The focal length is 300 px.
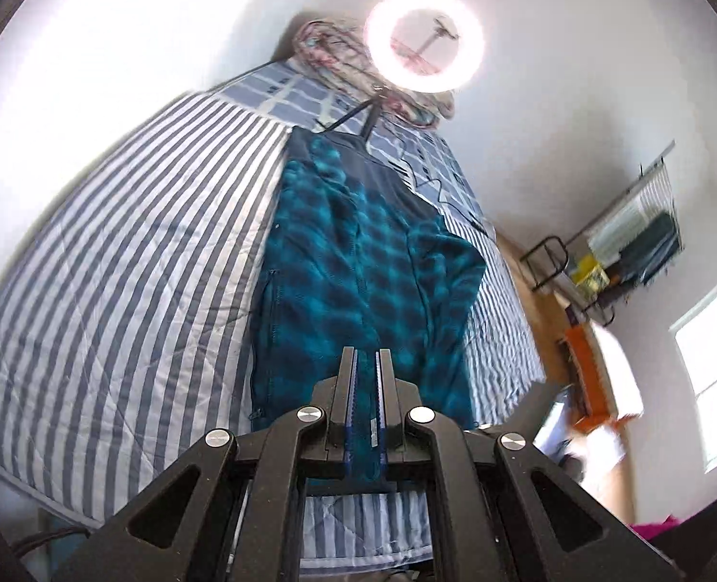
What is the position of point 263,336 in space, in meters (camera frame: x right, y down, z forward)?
(-0.093, 0.045, 0.276)

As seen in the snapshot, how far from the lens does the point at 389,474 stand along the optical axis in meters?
0.068

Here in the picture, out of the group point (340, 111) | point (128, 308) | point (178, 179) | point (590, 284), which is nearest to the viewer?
point (128, 308)

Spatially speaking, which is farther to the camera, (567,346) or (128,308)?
(567,346)

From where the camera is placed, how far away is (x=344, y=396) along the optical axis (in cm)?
8.8

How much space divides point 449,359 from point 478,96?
66.23 inches

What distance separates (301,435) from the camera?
71mm

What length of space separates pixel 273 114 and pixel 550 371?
1929 mm

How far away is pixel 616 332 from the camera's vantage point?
241.3cm

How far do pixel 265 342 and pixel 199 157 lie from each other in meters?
0.327

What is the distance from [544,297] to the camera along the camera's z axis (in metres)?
1.991

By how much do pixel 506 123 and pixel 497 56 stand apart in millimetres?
462

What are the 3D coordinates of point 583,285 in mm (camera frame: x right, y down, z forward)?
(1996, -38, 2075)

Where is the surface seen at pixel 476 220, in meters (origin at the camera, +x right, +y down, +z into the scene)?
(0.419, -0.249, 0.969)

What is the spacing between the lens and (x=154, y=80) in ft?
0.884

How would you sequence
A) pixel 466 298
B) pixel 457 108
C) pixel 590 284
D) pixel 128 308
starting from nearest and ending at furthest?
pixel 128 308 → pixel 466 298 → pixel 457 108 → pixel 590 284

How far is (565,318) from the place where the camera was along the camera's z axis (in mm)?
1782

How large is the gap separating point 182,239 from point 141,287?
0.082 m

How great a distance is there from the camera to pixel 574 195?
1775mm

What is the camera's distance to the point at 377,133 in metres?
0.936

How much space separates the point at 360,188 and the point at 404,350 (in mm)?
337

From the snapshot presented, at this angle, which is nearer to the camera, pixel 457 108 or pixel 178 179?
pixel 178 179

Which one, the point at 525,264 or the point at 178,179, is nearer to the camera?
the point at 178,179
